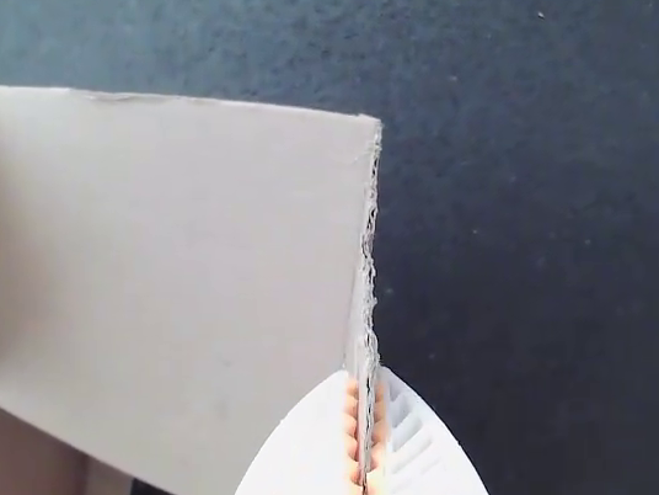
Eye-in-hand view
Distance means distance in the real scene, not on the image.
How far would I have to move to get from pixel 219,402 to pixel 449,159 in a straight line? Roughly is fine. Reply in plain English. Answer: Around 15 centimeters, point to point.
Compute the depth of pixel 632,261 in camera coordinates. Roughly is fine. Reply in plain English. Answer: 25 centimeters.
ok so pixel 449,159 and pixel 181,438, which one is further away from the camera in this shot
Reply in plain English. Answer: I think pixel 449,159.
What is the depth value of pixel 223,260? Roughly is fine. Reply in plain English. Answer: Approximately 18 centimeters.
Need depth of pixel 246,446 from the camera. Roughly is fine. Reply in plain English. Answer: The camera is 19 centimeters from pixel 246,446.
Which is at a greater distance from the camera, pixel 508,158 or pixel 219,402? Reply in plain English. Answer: Pixel 508,158, it's more distant.
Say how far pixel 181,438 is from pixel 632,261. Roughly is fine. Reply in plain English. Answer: Estimated: 18 centimeters.
